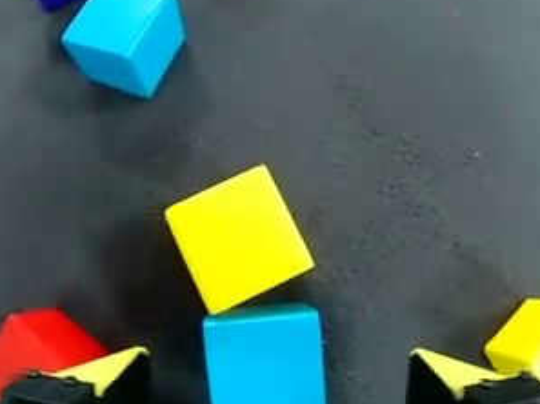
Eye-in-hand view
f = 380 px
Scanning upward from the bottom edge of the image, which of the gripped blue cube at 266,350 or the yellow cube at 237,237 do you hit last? The yellow cube
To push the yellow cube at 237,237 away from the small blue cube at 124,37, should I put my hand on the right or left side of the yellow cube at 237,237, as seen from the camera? Left
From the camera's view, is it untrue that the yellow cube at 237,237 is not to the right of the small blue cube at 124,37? Yes
